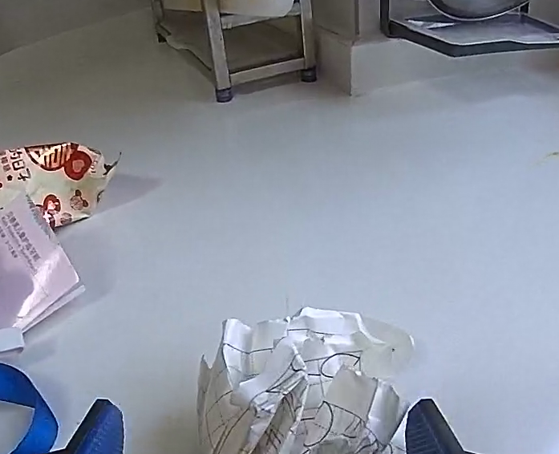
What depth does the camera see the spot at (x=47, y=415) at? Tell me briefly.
Approximately 15.5 cm.
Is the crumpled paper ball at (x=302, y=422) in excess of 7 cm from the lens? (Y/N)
Y.
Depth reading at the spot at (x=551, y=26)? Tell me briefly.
Looks like 34.0 cm.
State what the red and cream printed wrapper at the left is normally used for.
It is normally used for packaging a product such as a snack.
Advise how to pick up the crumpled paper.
Close the gripper gently around its sides so it doesn't get squashed or torn.
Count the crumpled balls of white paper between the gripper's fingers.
One
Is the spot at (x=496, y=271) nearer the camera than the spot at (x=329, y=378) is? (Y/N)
N.
